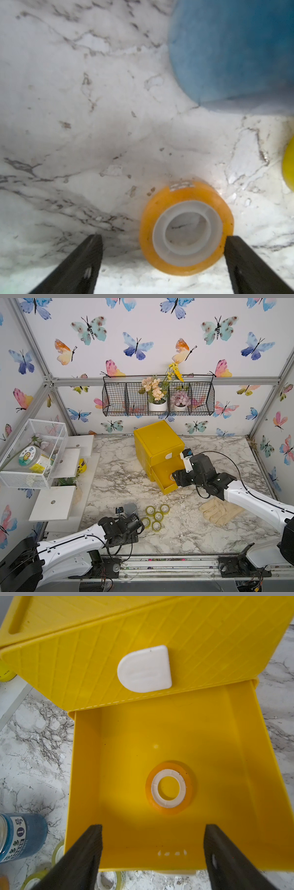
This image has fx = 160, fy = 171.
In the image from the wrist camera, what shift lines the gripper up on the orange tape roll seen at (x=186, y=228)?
Just 0.5 in to the right and 0.1 in up.
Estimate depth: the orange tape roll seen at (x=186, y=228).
3.9 in or so.
